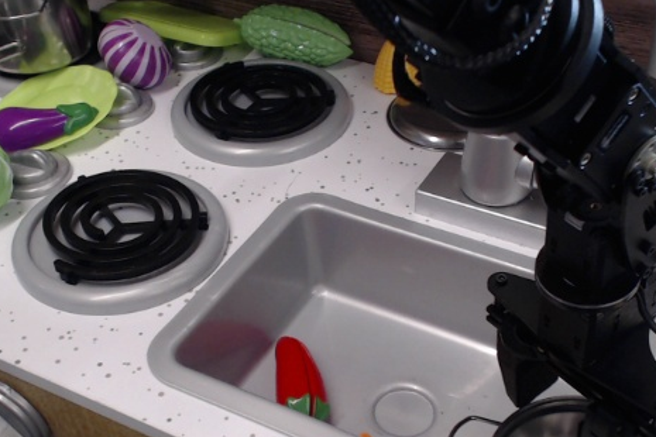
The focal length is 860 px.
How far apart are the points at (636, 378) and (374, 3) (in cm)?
21.2
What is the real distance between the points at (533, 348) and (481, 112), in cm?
19.9
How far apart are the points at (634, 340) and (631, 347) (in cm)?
0.4
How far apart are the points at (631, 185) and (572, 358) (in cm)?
10.7
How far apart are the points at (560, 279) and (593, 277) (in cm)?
1.8
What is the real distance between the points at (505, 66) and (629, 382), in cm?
18.5
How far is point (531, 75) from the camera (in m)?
0.208
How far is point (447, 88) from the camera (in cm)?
22.2
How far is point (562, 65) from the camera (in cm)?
20.9
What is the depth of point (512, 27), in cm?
20.0
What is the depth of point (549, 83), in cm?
21.0
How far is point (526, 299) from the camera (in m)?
0.386
